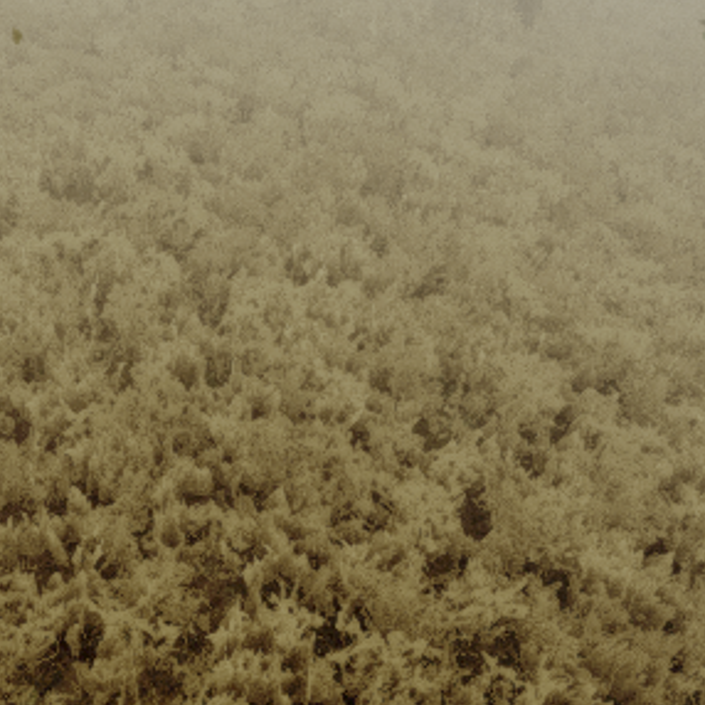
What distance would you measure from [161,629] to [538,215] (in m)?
6.36

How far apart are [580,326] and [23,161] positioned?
5928 mm

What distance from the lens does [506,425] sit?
7.20 m

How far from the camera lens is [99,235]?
716 cm

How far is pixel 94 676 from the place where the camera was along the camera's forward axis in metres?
4.98

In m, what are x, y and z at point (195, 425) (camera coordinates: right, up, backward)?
(-1.24, -0.52, -6.34)

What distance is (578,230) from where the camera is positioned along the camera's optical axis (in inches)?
363

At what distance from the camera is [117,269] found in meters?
7.06

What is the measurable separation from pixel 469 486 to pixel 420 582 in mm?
917

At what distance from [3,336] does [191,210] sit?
7.34 feet

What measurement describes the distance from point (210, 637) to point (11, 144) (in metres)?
5.52

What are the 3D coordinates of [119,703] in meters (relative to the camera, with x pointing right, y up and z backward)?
(-1.38, -1.96, -5.00)

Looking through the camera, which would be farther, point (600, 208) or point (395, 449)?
point (600, 208)

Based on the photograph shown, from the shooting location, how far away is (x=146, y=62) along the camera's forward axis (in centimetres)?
954

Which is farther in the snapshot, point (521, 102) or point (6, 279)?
point (521, 102)

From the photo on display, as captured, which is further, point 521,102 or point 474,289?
point 521,102

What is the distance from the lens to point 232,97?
33.7 feet

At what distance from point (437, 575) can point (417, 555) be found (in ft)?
1.52

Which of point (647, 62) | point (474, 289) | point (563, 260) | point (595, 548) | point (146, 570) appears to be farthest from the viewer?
point (647, 62)

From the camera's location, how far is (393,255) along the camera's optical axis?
8031 mm

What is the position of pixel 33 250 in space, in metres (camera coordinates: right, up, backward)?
(-2.90, 0.93, -6.87)

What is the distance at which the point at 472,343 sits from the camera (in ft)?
25.4

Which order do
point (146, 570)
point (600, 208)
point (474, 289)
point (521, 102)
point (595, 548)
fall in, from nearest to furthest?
1. point (146, 570)
2. point (595, 548)
3. point (474, 289)
4. point (600, 208)
5. point (521, 102)
